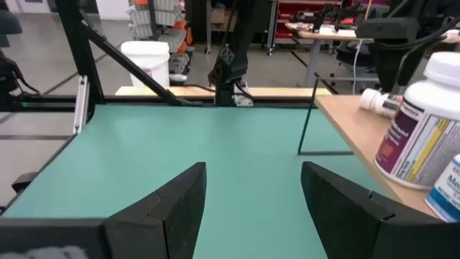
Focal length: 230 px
**vector from the fingertips to the bottle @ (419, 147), camera axes (x right, y down, z forward), in metres?**
(0.170, -0.003, 0.111)

